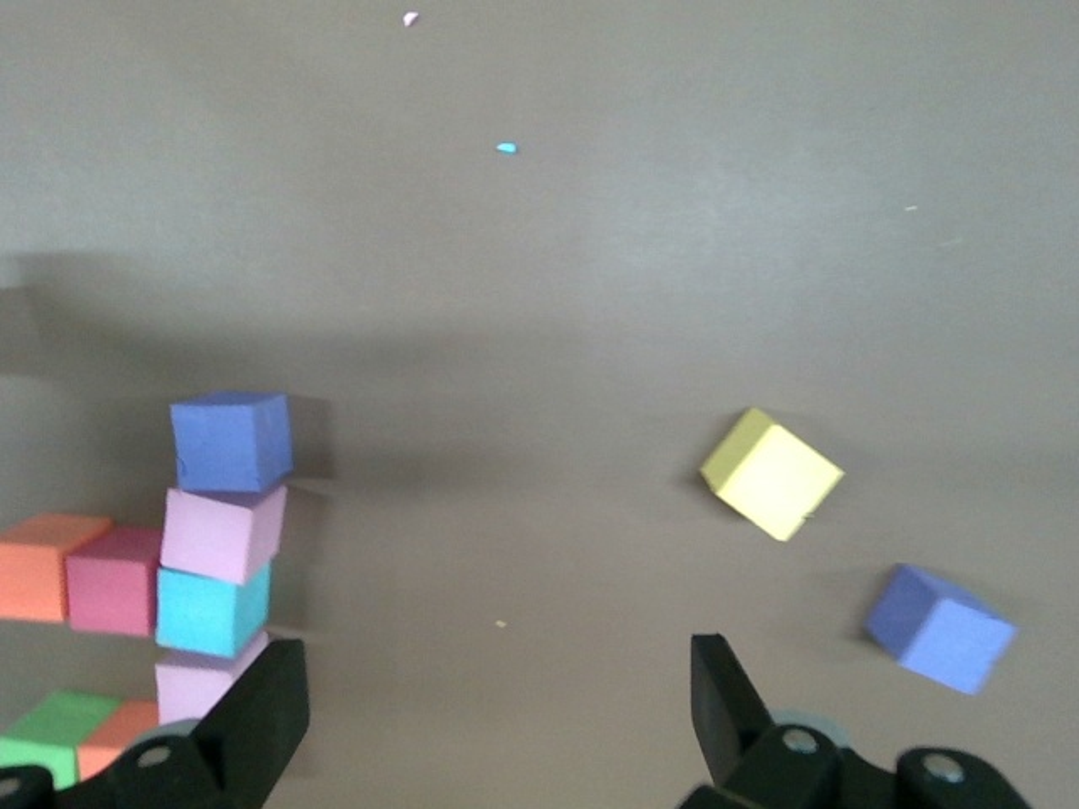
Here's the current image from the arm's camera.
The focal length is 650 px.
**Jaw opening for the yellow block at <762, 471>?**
It measures about 7.6 centimetres.

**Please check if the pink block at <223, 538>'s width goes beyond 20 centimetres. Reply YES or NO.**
NO

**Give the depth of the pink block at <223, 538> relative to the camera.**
46.3 centimetres, roughly.

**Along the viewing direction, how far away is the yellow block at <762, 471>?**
The yellow block at <762, 471> sits about 43.9 centimetres away.

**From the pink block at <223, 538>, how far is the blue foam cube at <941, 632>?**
Straight line: 51.5 centimetres.

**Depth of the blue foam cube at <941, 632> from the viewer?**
45.7 centimetres or so.

